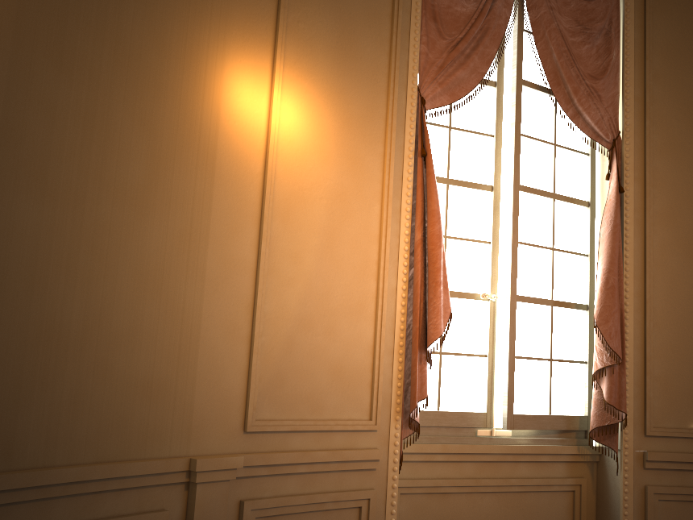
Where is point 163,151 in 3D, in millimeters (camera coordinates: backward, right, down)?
(-2694, -666, -395)

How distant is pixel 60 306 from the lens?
2327 mm

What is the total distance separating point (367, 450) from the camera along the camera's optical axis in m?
3.20

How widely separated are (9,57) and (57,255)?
0.60m

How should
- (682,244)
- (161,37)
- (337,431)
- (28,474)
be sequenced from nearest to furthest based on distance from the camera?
(28,474) → (161,37) → (337,431) → (682,244)

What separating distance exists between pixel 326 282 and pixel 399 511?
4.18ft

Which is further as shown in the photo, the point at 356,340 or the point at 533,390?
the point at 533,390

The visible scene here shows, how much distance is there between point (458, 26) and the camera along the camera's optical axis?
12.3ft

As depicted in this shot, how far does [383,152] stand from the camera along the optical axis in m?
3.48

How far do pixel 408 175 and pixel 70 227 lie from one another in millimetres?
1699

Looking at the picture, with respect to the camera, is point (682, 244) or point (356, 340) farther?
point (682, 244)

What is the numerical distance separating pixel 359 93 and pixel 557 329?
5.63 ft

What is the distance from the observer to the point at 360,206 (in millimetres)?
3371

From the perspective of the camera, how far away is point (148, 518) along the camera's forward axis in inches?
99.2

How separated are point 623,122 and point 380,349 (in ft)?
6.60

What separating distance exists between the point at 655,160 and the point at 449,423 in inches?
75.9

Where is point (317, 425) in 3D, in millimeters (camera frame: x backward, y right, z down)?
(-3098, -123, 715)

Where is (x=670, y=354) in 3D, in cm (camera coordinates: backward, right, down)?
(-384, 180, 52)

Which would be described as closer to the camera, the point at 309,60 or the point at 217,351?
the point at 217,351

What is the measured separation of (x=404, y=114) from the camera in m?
3.57

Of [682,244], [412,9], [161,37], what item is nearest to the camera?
[161,37]

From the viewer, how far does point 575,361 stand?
399 cm

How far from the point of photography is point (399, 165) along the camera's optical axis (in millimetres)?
3524
